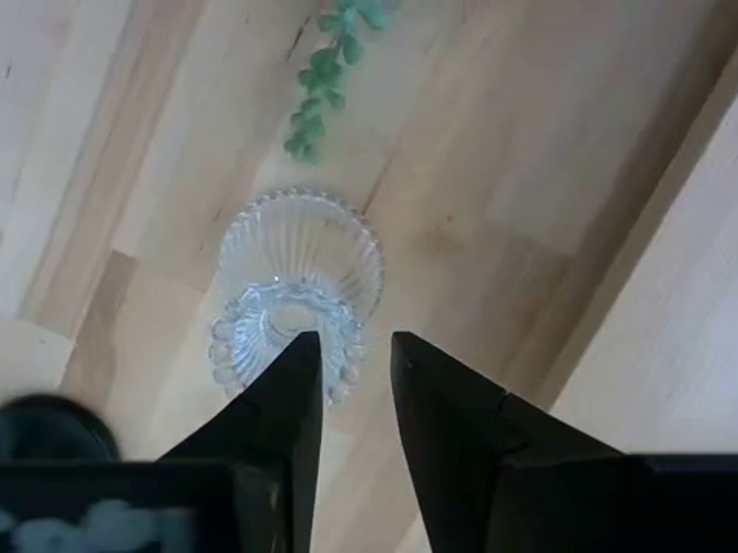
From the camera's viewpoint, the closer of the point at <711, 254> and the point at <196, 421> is the point at <711, 254>.
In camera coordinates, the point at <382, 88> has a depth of 196 millimetres.
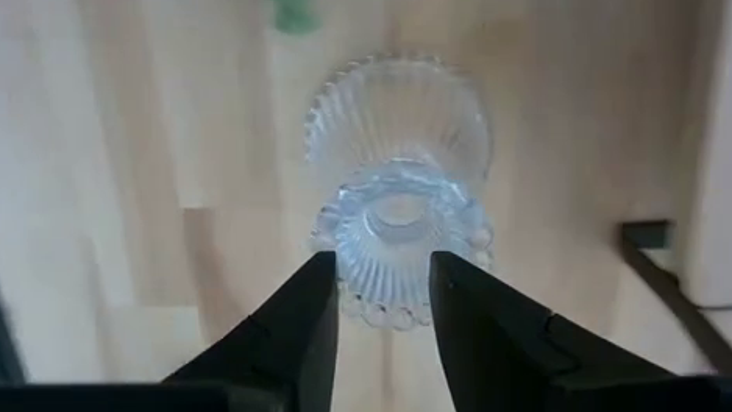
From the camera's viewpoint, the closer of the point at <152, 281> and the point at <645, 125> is the point at <645, 125>.
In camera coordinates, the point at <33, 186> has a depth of 205 millimetres.
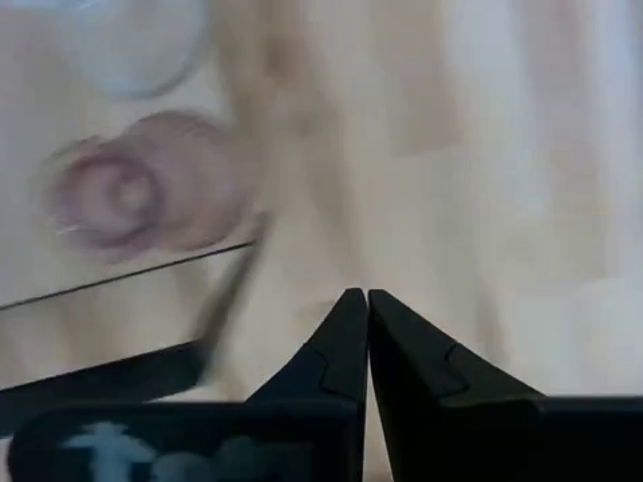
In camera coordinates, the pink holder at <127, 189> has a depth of 239 millimetres.
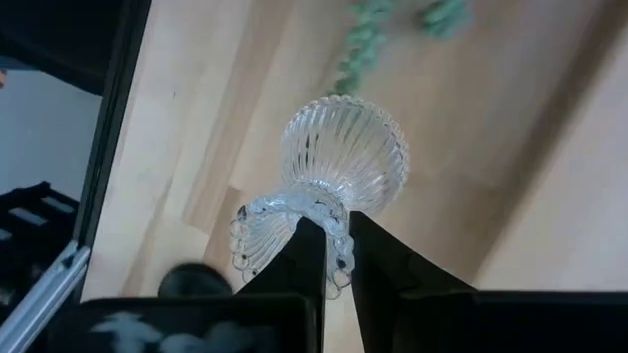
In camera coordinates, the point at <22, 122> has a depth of 480 millimetres.
